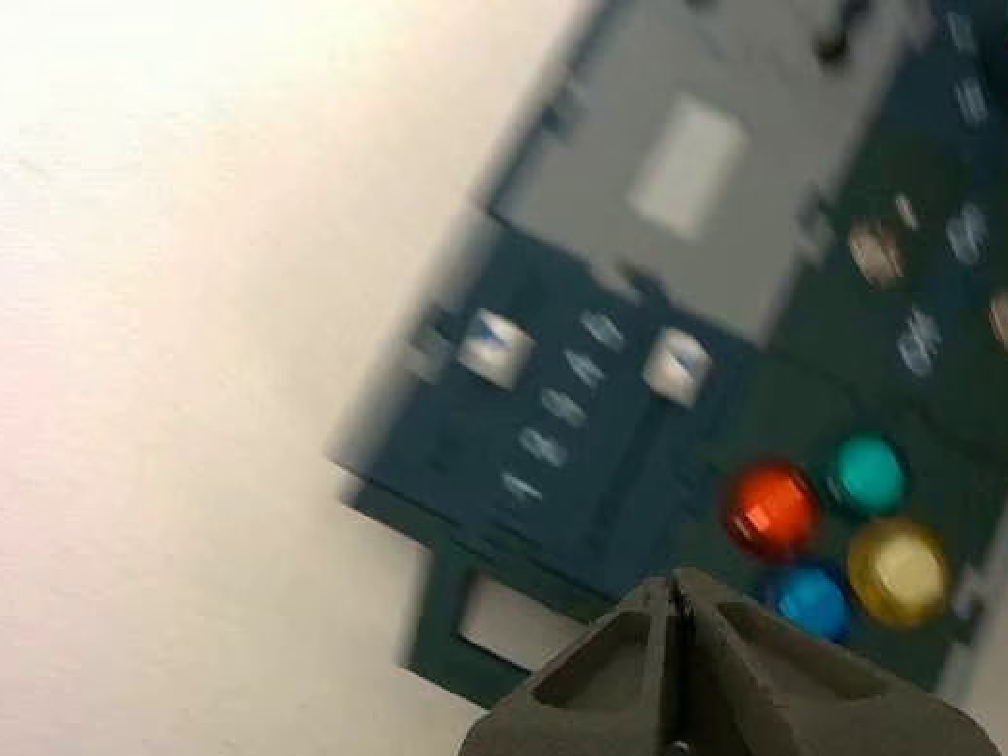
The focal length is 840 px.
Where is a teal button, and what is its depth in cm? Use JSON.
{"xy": [866, 479], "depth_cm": 27.1}
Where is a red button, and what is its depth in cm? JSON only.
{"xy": [770, 501], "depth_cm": 26.7}
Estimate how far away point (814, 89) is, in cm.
30.3
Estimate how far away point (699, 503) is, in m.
0.273
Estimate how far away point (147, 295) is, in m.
0.362
